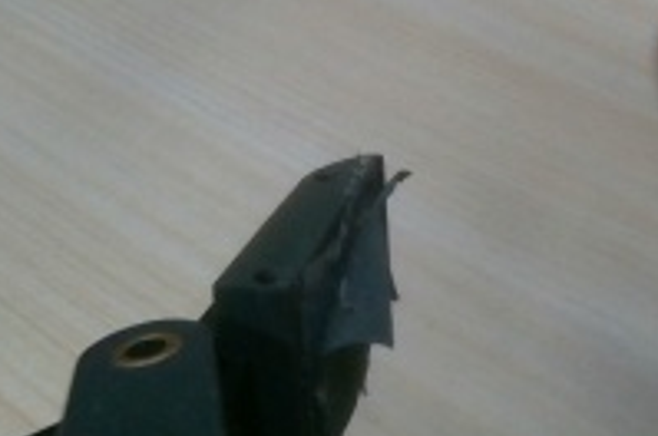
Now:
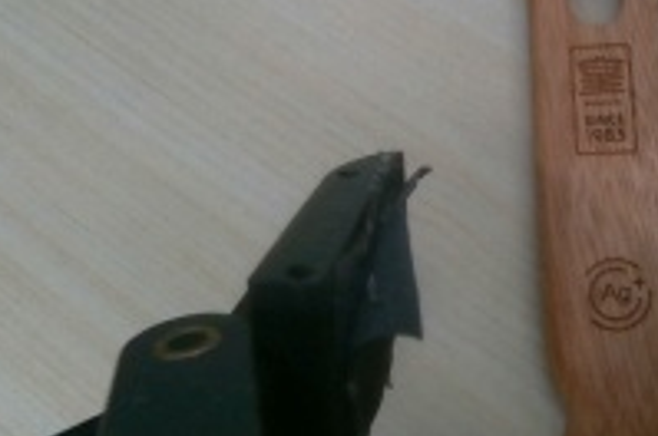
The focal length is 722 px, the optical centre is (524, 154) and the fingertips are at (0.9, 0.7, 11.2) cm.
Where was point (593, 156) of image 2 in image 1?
out of view
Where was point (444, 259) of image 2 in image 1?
[637, 287]
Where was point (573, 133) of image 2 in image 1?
out of view
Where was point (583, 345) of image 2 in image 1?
out of view
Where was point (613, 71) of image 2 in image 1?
out of view
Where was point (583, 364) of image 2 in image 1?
out of view
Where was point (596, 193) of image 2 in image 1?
out of view
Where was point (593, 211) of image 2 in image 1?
out of view
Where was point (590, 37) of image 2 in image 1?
out of view
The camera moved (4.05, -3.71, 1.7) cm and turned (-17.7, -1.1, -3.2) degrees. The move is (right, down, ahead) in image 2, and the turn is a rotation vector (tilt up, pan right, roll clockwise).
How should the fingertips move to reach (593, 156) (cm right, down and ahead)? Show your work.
Match in image 1: out of view, so can't triangulate
Depth ≈ 12.8 cm
Right of the camera = (x - centre x) * depth / focal length = (593 - 524) * 12.8 / 722 = 1.2 cm
Down from the camera = (y - centre y) * depth / focal length = (156 - 154) * 12.8 / 722 = 0.0 cm
From the fingertips = (right, down, depth) - fingertips = (1.2, 0.0, 12.8) - (0.9, 0.7, 11.2) = (0.3, -0.7, 1.6) cm
Is that point where the fingertips would close? no
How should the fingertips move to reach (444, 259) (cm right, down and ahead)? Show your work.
Match in image 1: (637, 287)
Lens distortion: small
Corrected for the turn = (637, 287) rotated by (17.7, 1.1, 3.2) degrees = (649, 69)
Shift in x = 649 - 444 = 205 px
Pixels from centre = 649 - 524 = 125 px
Depth = (focal length * move right - pixels from centre * move ahead) / shift = (722 * 4.05 - 125 * 1.7) / 205 = (2924.1 - 212.5) / 205 = 2711.6 / 205 = 13.2 cm
Right of the camera = (x - centre x) * depth / focal length = (444 - 524) * 13.2 / 722 = -1.5 cm
Down from the camera = (y - centre y) * depth / focal length = (259 - 154) * 13.2 / 722 = 1.9 cm
From the fingertips = (right, down, depth) - fingertips = (-1.5, 1.9, 13.2) - (0.9, 0.7, 11.2) = (-2.4, 1.2, 2.0) cm
Is that point where the fingertips would close? no
